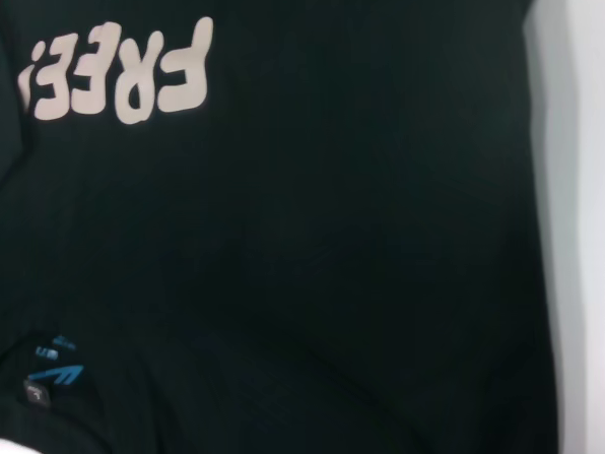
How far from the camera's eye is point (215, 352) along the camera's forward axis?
0.887 ft

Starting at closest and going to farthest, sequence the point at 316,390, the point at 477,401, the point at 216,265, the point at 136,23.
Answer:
the point at 477,401 < the point at 316,390 < the point at 216,265 < the point at 136,23

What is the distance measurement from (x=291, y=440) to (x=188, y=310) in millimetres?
79

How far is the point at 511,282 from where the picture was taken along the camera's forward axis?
201mm

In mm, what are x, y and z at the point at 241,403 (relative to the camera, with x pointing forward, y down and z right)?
(258, 74, -26)

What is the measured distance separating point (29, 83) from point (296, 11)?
21.3 cm

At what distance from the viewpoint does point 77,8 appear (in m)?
0.382

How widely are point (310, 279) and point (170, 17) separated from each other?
6.69 inches

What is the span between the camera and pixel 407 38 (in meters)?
0.238

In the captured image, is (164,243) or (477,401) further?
(164,243)

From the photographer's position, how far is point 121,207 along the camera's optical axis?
1.068ft

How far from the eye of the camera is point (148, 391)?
0.290 m

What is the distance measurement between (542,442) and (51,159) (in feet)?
1.010

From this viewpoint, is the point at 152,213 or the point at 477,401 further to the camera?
the point at 152,213

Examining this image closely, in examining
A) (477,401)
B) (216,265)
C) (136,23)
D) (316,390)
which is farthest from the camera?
(136,23)

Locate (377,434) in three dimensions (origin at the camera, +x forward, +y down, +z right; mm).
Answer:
(220, 74, 27)

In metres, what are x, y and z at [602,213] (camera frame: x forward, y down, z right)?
(0.189, -0.004, 0.092)

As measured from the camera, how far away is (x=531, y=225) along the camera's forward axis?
200mm

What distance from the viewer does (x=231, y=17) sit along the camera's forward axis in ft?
0.979

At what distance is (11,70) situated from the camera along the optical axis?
417 millimetres

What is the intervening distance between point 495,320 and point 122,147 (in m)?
0.220

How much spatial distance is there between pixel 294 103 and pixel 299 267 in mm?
72
